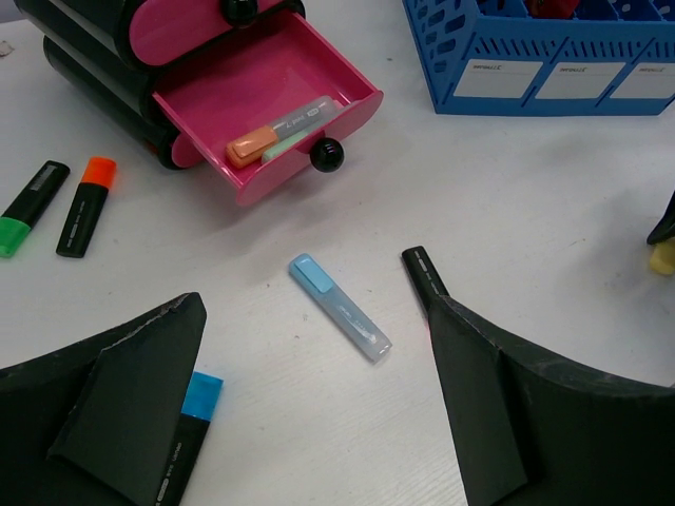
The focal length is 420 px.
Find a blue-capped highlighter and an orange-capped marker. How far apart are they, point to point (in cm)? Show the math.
Blue-capped highlighter: pixel (308, 273), depth ≈ 37.4 cm
Orange-capped marker: pixel (99, 174), depth ≈ 39.7 cm
Gap in the image plane ≈ 22.4 cm
Depth gap = 39.7 − 37.4 = 2.3 cm
Total distance = √(gap in the image plane² + depth gap²) = √(22.4² + 2.3²) = 22.5 cm
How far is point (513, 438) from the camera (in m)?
0.081
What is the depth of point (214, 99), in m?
0.382
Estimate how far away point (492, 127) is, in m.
0.508
